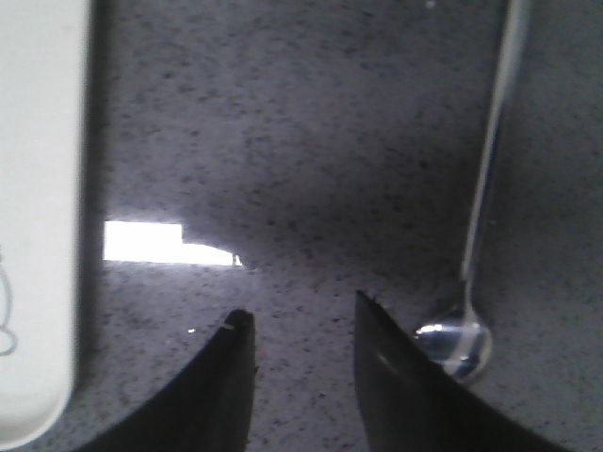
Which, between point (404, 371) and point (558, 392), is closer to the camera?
point (404, 371)

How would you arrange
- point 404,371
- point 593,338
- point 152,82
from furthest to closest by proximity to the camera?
point 593,338 → point 152,82 → point 404,371

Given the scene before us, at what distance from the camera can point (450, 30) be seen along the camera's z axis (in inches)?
7.30

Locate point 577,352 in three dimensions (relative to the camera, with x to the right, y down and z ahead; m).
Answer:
(0.124, 0.061, 0.209)

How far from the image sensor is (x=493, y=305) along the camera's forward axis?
20.4cm

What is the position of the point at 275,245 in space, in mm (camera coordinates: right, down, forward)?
(-10, 13, 196)

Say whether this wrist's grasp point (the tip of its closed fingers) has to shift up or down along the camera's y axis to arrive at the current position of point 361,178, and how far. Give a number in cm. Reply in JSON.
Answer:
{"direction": "up", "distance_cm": 4.7}

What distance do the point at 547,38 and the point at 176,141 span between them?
15.5cm

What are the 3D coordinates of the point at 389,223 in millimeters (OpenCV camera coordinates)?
(39, 4, 197)

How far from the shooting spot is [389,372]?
0.274ft

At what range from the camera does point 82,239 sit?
0.626 feet

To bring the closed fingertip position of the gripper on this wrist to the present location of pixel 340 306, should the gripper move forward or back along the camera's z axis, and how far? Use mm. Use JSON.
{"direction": "forward", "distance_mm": 85}

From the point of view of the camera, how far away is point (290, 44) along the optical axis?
18.4 centimetres

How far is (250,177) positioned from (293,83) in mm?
42

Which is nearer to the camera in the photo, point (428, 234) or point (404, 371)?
point (404, 371)

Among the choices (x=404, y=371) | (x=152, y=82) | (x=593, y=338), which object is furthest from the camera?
(x=593, y=338)

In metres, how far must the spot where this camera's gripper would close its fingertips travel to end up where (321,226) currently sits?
0.084

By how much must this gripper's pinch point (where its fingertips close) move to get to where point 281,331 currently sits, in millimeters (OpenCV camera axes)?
(-11, 19, 86)

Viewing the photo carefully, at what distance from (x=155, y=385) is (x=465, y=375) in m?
0.137

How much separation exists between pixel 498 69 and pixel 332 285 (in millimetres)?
112

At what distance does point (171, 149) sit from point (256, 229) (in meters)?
0.047

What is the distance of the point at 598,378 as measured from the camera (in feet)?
0.692

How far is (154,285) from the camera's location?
197 mm

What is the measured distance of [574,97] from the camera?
0.626 ft

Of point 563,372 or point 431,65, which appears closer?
point 431,65

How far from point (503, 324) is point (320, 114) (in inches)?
4.78

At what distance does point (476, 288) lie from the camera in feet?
0.664
